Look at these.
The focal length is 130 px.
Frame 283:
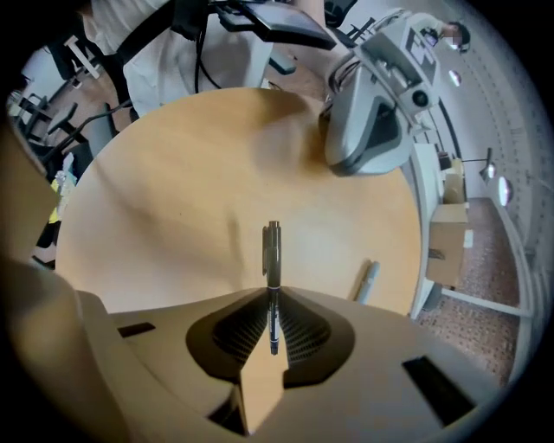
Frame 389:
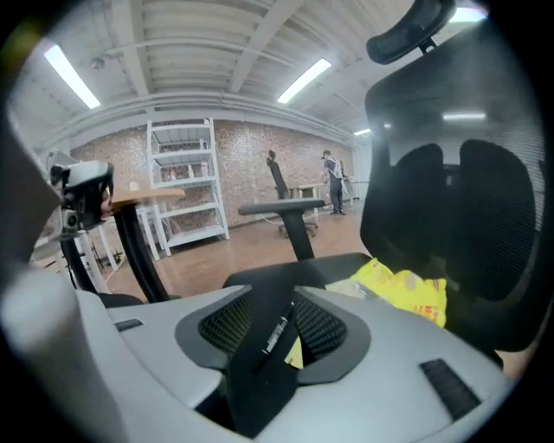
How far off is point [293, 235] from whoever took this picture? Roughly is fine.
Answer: 38 centimetres
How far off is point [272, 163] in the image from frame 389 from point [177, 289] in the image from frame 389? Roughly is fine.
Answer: 168 centimetres
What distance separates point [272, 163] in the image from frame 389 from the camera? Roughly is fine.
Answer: 159 centimetres
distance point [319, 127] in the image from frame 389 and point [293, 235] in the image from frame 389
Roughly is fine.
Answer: 415 centimetres
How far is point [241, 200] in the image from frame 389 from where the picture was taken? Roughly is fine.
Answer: 259 centimetres
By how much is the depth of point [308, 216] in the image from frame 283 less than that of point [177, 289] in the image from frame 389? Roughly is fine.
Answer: 70 centimetres
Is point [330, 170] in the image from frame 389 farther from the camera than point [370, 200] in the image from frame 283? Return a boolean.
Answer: True
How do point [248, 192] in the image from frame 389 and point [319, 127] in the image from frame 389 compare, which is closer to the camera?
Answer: Point [248, 192] in the image from frame 389
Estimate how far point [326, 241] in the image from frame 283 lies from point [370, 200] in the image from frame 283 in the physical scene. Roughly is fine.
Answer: 11 centimetres
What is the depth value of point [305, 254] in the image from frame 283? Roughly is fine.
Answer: 15 centimetres
